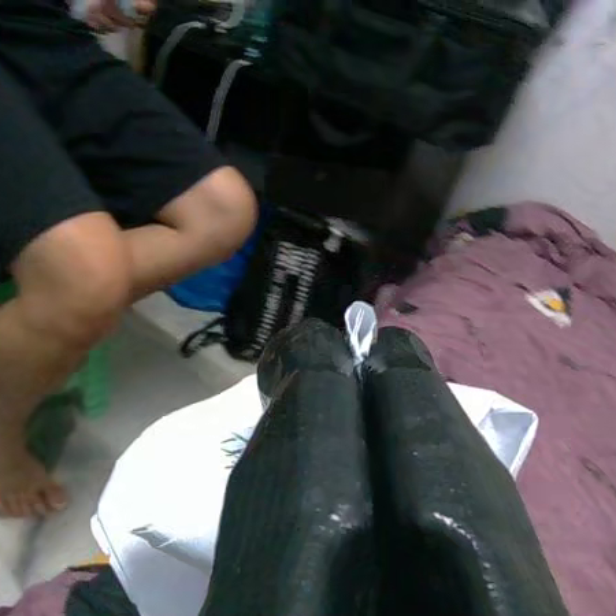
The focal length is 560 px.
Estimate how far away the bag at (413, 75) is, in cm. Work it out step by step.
Actual span ~ 42.3 cm
Endpoints: (281, 75), (524, 75)
Span in the image = 524 - 281 = 243 px
Depth = focal length * actual span / span in the image = 560 * 42.3 / 243 = 97.5 cm
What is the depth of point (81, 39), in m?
0.822
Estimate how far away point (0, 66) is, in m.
0.688
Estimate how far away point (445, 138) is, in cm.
93.3
